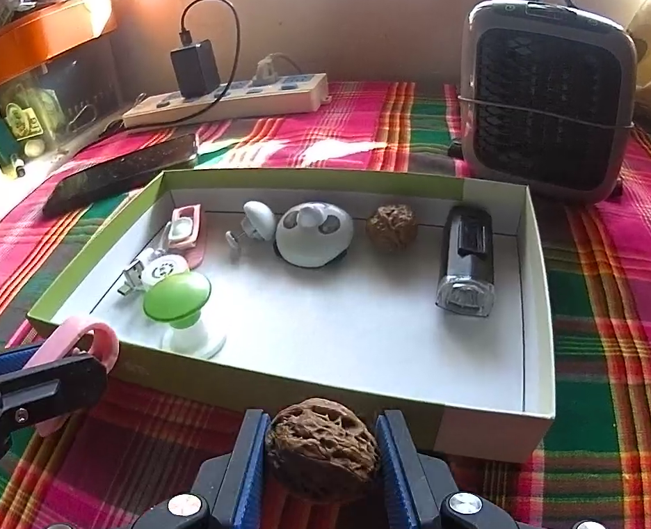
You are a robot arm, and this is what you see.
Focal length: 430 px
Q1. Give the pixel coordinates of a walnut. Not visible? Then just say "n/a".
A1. (323, 449)

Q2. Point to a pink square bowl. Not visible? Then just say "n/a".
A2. n/a

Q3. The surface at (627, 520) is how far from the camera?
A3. It's about 4.3 inches away.

